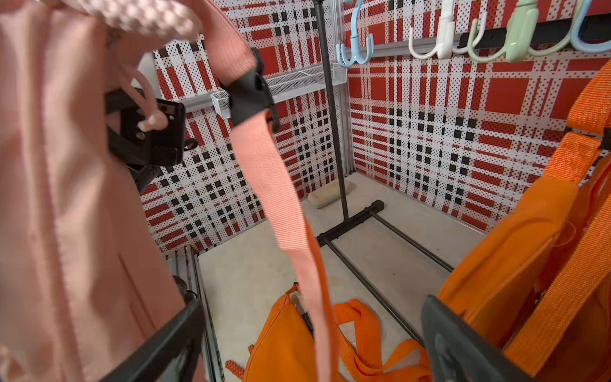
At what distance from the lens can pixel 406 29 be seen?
588 mm

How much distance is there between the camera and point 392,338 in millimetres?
441

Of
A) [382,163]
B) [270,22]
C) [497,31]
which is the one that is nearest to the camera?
[497,31]

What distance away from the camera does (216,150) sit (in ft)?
2.37

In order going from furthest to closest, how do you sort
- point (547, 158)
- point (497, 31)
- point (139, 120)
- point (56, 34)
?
point (547, 158) > point (497, 31) > point (139, 120) > point (56, 34)

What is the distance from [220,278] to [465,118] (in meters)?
0.79

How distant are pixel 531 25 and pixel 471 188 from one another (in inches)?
20.90

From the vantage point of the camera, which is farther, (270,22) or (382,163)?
(382,163)

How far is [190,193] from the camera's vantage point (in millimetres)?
729

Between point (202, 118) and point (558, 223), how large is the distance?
758 mm

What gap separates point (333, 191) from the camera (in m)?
0.84

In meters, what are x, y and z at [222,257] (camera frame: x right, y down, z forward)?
(-0.267, 0.201, 0.716)

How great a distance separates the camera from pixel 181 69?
0.60 m

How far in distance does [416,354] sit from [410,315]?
0.239 ft

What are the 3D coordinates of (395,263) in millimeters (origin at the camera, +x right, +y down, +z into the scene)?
(239, 180, 581)

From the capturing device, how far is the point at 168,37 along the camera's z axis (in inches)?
5.49

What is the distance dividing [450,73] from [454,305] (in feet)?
1.75

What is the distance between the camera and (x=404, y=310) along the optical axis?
0.48 metres

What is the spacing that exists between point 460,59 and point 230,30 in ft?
1.89

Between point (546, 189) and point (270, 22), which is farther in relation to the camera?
point (270, 22)

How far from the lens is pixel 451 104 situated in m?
0.58

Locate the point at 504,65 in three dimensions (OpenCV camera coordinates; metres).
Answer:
(0.420, -0.247, 0.455)
